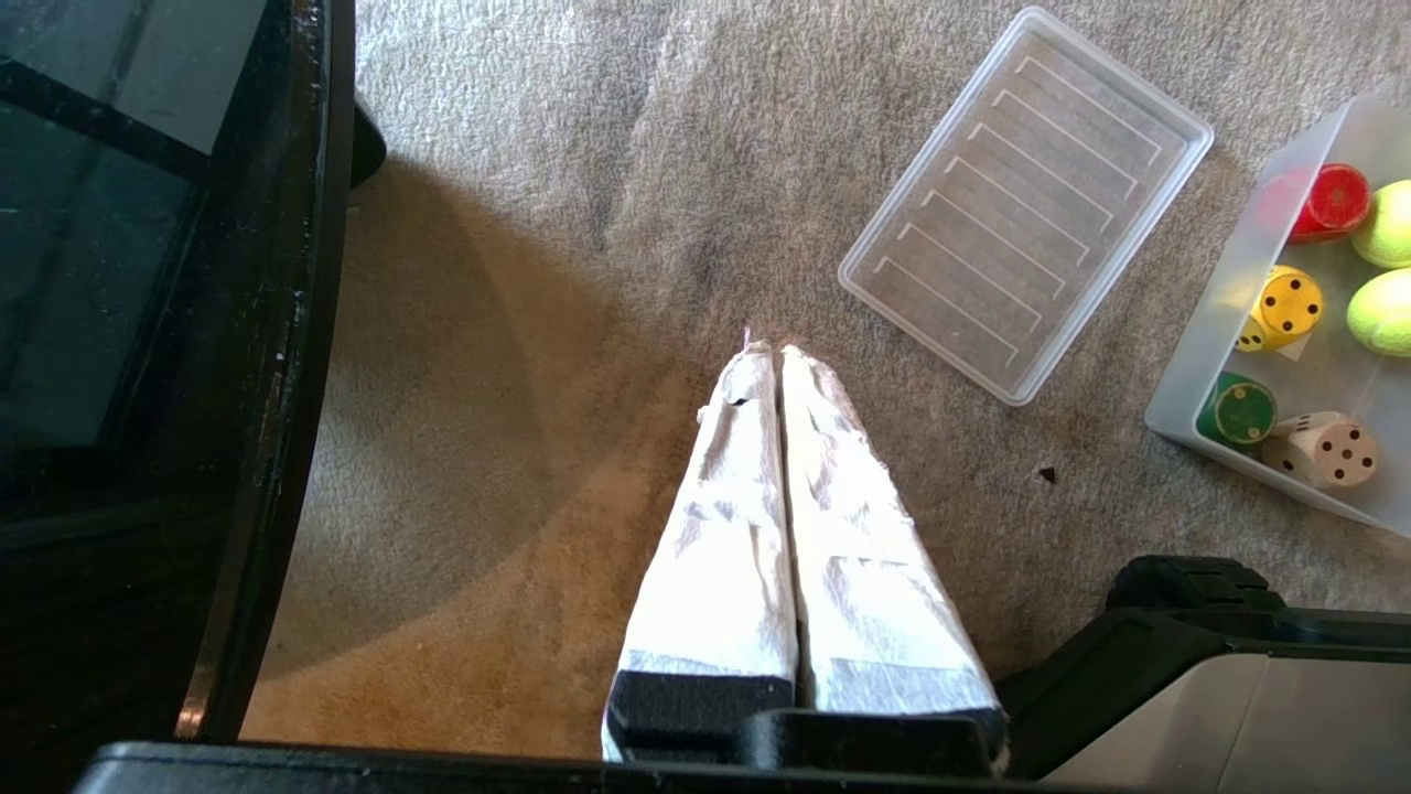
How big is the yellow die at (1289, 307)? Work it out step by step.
Physical size ≈ 5.9 cm
Opposite edges: (1272, 349), (1304, 273)
Size in the image = √((1304 - 1272)² + (349 - 273)²) = 82 px
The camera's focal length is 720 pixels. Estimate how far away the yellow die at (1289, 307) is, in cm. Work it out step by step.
Distance = focal length × physical size / size in the image = 720 × 5.9 / 82 = 51.8 cm
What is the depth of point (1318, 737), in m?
0.34
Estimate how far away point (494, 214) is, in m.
0.60
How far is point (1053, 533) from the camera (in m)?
0.59
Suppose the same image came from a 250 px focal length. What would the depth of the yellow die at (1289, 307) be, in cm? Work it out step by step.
Distance = focal length × physical size / size in the image = 250 × 5.9 / 82 = 18.0 cm
